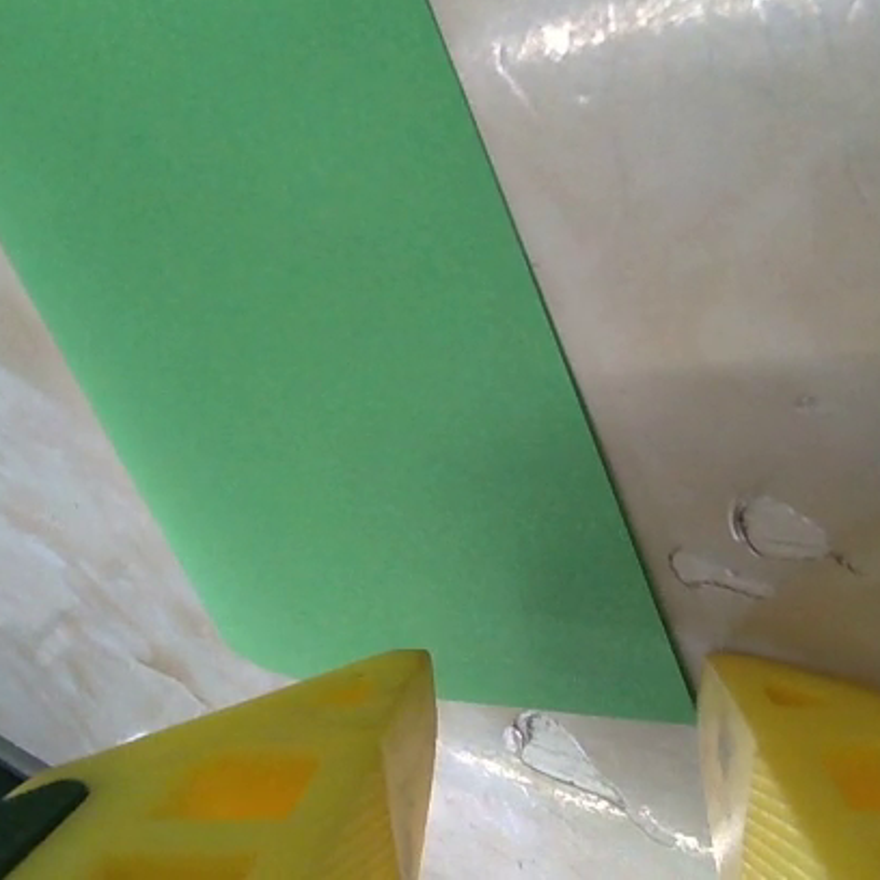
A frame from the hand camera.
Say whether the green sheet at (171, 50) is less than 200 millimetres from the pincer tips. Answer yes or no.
Yes
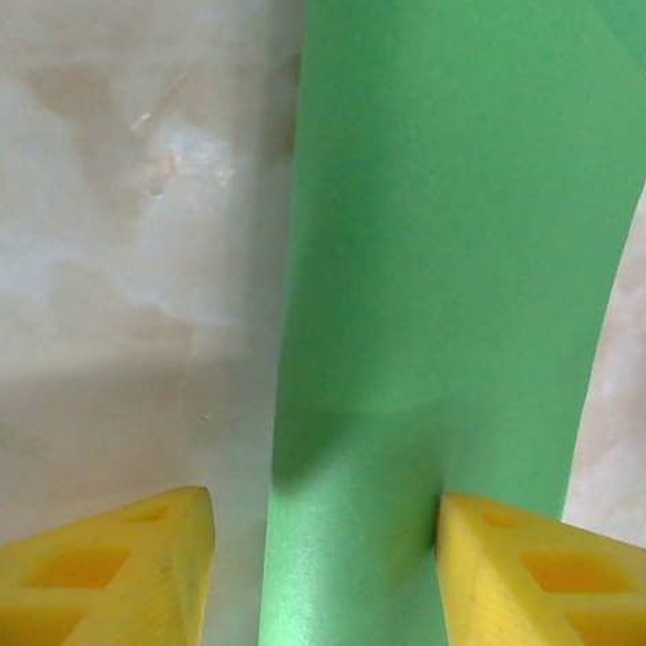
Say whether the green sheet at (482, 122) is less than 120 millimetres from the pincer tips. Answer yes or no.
Yes
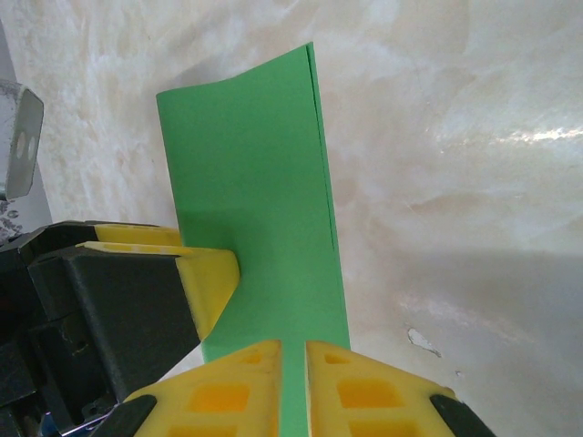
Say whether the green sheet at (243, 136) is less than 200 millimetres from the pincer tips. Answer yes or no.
Yes
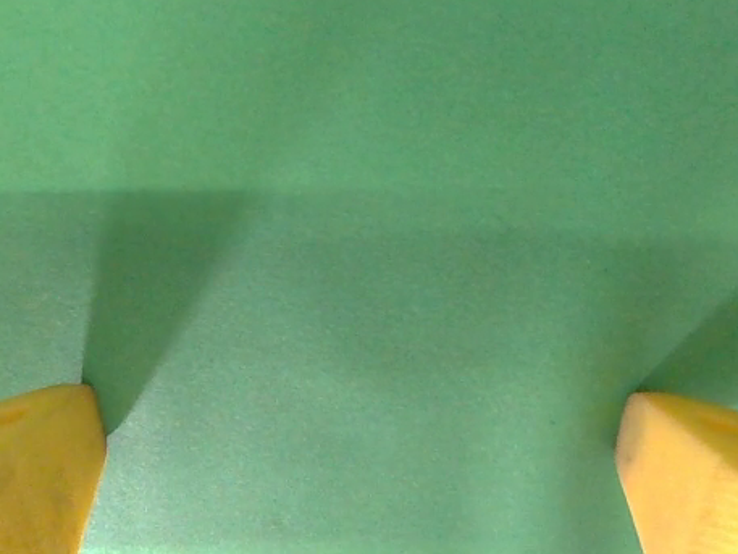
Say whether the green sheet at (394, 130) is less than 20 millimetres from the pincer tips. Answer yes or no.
No
